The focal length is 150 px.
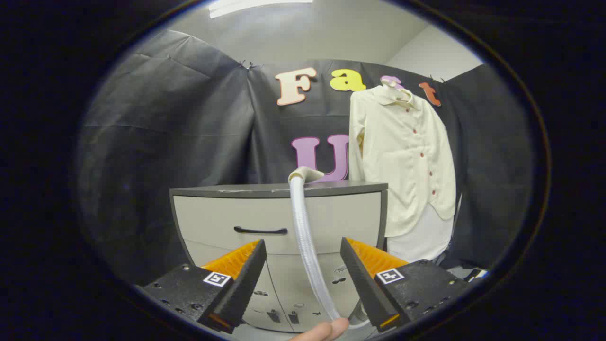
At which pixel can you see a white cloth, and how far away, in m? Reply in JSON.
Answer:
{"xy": [419, 237], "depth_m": 0.379}

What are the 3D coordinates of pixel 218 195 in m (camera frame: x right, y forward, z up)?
(-0.194, 0.304, -0.049)

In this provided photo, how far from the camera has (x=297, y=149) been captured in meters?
0.83

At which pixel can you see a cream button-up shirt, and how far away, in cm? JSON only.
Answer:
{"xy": [402, 156], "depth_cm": 42.9}

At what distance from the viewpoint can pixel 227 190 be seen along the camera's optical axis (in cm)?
30.6

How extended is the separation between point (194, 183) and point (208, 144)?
211 mm

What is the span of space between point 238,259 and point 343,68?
1.19 metres

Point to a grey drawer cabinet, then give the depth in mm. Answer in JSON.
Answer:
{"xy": [279, 213], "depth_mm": 302}

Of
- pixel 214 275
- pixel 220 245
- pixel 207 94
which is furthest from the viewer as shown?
pixel 207 94

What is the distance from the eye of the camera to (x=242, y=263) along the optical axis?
3.72 inches

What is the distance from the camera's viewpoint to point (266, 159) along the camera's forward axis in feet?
2.66

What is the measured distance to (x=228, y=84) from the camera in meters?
0.64

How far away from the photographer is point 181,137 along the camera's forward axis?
1.603 ft

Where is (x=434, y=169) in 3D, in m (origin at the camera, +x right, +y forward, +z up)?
(0.466, 0.422, 0.029)

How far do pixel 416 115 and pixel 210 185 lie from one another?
93.5 cm

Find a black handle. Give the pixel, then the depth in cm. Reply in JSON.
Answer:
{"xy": [260, 231], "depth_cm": 29.6}

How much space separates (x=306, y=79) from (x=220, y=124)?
0.59 meters

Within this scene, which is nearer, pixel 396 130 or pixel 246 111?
pixel 396 130

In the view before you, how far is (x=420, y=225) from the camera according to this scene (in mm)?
390

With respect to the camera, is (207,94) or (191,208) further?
(207,94)

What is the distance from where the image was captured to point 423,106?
1.513 feet
